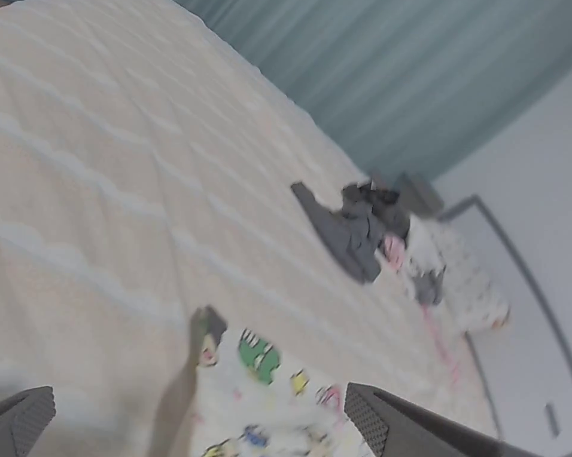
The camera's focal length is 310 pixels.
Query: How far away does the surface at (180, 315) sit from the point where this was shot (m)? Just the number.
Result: 0.20
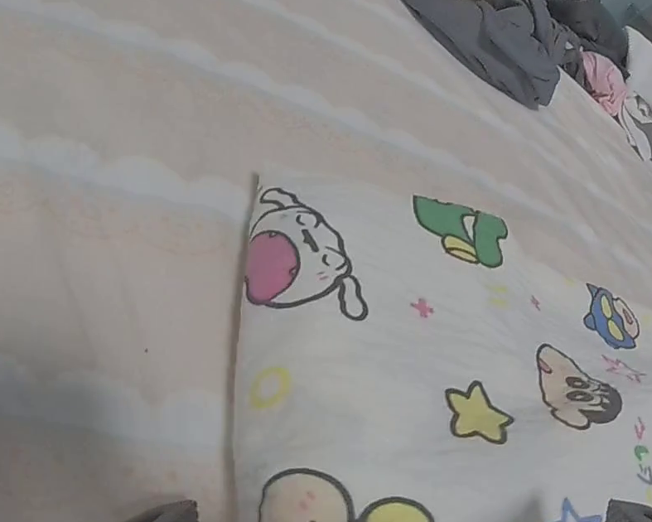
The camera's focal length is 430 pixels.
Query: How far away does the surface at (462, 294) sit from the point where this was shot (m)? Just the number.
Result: 0.14
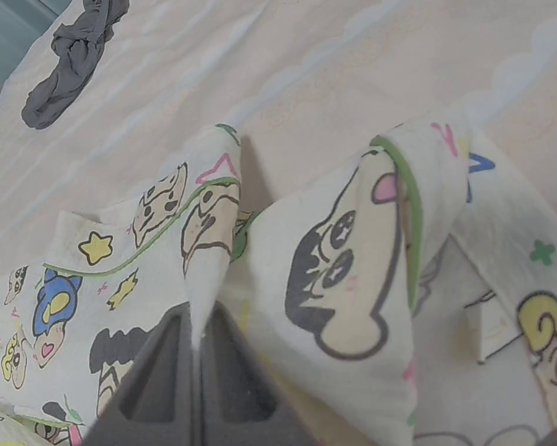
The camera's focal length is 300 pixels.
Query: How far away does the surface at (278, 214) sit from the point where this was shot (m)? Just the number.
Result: 0.11
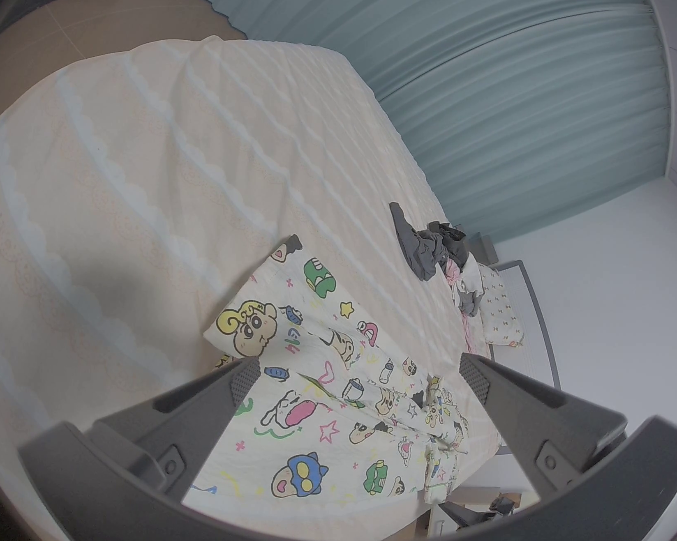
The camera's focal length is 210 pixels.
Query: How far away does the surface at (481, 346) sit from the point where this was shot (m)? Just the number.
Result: 1.01
